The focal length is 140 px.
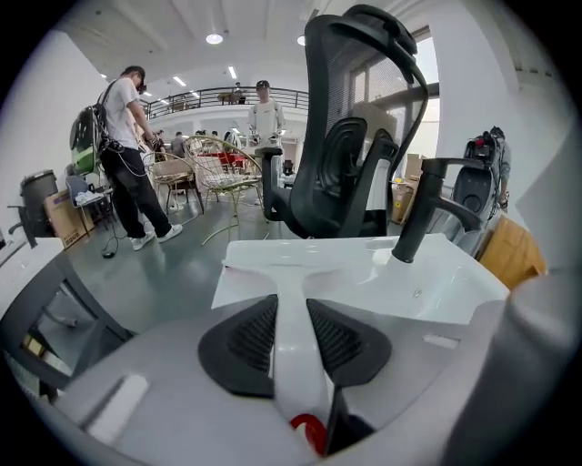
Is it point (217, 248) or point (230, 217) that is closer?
point (217, 248)

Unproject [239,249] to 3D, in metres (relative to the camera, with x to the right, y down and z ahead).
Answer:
(-0.077, 0.028, 0.199)

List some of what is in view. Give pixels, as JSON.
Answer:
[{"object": "white squeegee", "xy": [288, 300]}, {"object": "white sink", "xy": [455, 282]}]

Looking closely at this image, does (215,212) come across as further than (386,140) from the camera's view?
Yes

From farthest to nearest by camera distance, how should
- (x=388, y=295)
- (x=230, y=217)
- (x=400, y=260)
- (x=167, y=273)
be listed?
(x=230, y=217)
(x=167, y=273)
(x=400, y=260)
(x=388, y=295)

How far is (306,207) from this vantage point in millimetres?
385

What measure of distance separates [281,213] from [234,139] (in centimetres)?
245.9

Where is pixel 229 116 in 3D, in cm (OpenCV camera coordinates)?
(-223.9, -421.7, 393.1)

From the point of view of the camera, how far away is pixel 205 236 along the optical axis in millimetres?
1133

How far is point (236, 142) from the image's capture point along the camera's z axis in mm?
2157

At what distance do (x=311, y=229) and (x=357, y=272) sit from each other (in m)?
0.26

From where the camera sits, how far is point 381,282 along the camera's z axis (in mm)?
148

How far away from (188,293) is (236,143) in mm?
2520

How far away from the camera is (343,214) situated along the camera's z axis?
0.40m

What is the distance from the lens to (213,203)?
1872mm

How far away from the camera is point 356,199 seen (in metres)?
0.37

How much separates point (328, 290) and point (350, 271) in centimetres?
4.0

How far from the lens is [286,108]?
4.17 metres
